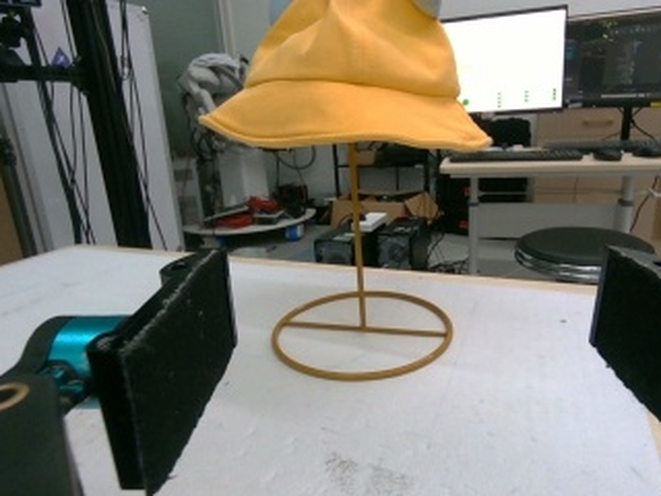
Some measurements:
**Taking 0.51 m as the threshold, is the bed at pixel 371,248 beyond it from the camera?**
No bed in view, so I can't say.

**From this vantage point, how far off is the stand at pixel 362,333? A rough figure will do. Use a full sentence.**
The picture puts the stand at pixel 362,333 at a depth of 0.4 m.

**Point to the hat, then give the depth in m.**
348,71, 0.3 m

